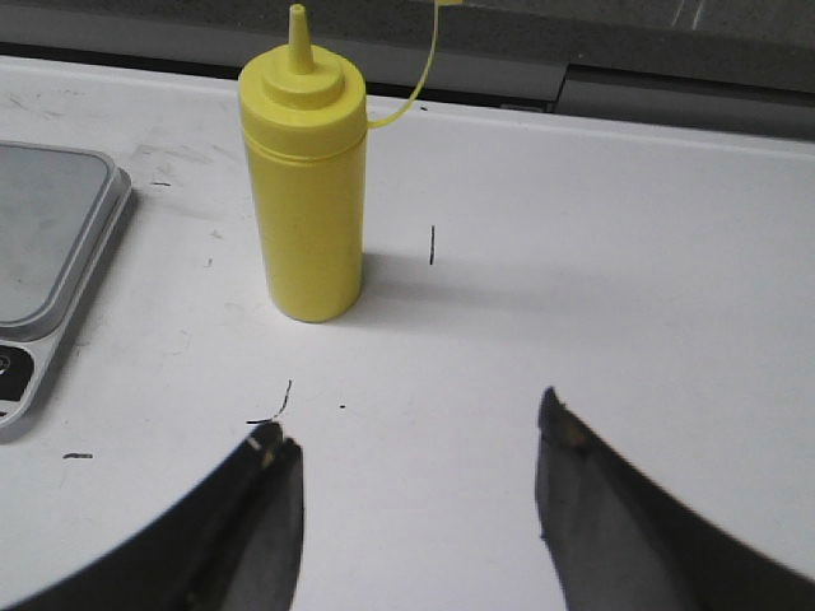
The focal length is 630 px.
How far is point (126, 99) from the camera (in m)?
0.528
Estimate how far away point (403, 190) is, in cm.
49.6
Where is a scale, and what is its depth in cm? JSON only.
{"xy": [64, 196], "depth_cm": 41.0}
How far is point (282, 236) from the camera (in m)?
0.346
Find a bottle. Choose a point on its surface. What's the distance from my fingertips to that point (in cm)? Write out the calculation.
Where the fingertips would meet: pixel (419, 462), depth ≈ 11.7 cm
Bottle: pixel (303, 117), depth ≈ 28.6 cm
Forward = object depth − fingertip depth = 28.6 − 11.7 = 16.9 cm
Right of the fingertips ≈ -4.9 cm
Down from the fingertips ≈ -11.1 cm
Distance = √(forward² + right² + down²) = √(16.9² + (-4.9)² + (-11.1)²) = 20.8 cm
